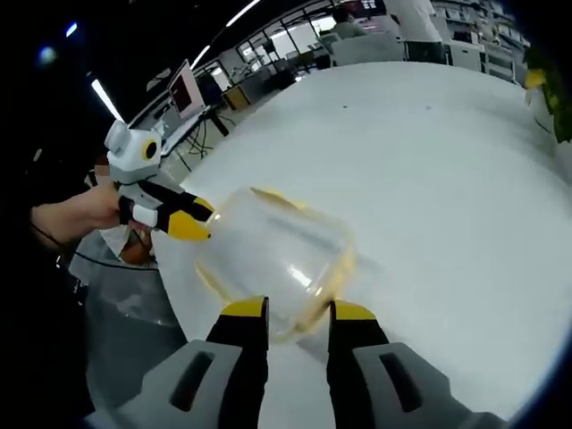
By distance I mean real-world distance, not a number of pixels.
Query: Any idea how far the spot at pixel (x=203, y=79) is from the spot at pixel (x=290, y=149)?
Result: Close to 610.9 centimeters.
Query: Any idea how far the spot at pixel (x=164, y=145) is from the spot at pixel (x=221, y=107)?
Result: Close to 525.1 centimeters.
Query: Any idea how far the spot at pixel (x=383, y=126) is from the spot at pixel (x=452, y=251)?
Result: Close to 27.0 centimeters.
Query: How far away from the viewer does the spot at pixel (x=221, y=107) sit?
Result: Roughly 469.6 centimeters.
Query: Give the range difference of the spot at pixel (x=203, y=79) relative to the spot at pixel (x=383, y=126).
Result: It's 381.0 centimeters farther away.
